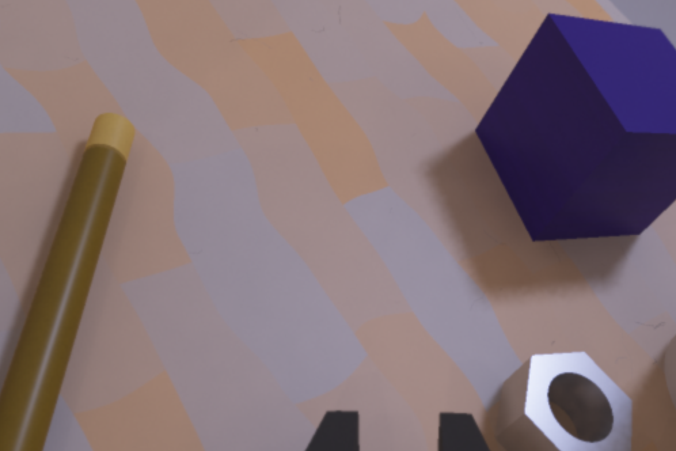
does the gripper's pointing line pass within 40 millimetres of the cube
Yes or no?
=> no
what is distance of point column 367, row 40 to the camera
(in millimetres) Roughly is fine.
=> 222 millimetres
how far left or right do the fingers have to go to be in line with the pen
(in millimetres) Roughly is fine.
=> 61 millimetres to the left
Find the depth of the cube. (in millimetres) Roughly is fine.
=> 171 millimetres
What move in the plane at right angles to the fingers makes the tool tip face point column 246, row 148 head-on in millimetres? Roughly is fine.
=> 39 millimetres to the left, 31 millimetres up
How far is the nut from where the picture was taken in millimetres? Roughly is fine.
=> 160 millimetres
